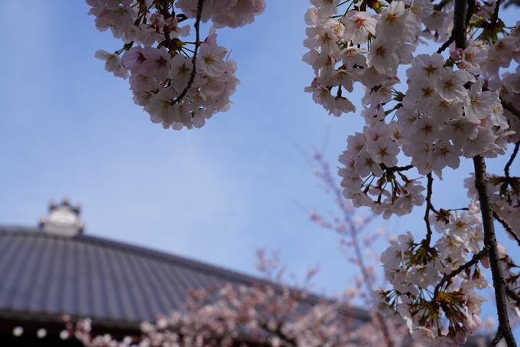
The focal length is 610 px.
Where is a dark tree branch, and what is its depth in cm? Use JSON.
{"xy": [427, 210], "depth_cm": 74.8}
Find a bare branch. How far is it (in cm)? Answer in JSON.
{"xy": [507, 227], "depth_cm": 69.7}
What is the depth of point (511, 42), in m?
0.791
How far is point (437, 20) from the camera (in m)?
0.951
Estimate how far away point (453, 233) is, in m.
0.745
